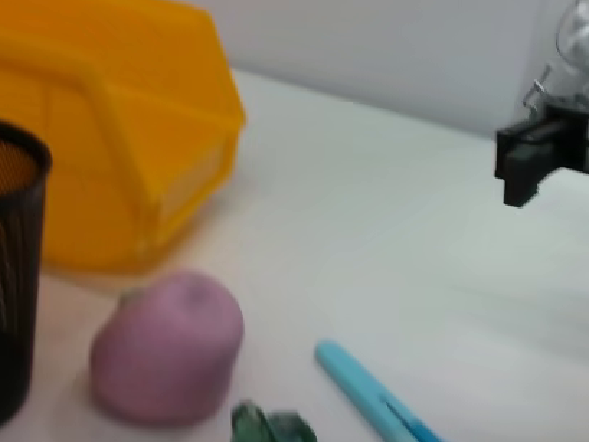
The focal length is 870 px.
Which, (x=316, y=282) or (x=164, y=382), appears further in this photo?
(x=316, y=282)

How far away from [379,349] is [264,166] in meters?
0.225

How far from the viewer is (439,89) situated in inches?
32.35

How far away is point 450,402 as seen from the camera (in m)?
0.429

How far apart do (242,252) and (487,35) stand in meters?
0.387

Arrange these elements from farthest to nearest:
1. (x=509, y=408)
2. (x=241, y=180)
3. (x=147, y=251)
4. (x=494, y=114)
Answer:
(x=494, y=114) → (x=241, y=180) → (x=147, y=251) → (x=509, y=408)

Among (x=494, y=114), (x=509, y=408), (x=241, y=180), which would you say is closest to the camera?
(x=509, y=408)

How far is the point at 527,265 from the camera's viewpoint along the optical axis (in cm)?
57.7

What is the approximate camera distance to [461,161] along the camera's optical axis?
0.730 m

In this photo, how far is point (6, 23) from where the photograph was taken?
21.98 inches

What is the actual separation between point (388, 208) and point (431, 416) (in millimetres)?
228

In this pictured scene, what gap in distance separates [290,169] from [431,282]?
165 millimetres

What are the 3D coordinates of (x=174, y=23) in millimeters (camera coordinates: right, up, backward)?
(-72, 119, -528)

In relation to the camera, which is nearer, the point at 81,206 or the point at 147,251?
the point at 81,206

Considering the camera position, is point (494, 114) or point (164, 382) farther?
point (494, 114)

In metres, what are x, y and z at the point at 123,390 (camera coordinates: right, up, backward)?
(-0.069, -0.069, -0.368)

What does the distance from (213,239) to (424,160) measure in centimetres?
24.6

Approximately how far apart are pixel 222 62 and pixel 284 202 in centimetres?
11.1

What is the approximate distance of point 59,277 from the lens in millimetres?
466

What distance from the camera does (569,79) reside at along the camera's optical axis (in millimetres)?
1971

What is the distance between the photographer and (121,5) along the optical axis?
0.533m

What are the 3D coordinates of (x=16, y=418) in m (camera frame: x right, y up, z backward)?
(-0.112, -0.079, -0.369)

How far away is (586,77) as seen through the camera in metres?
1.953
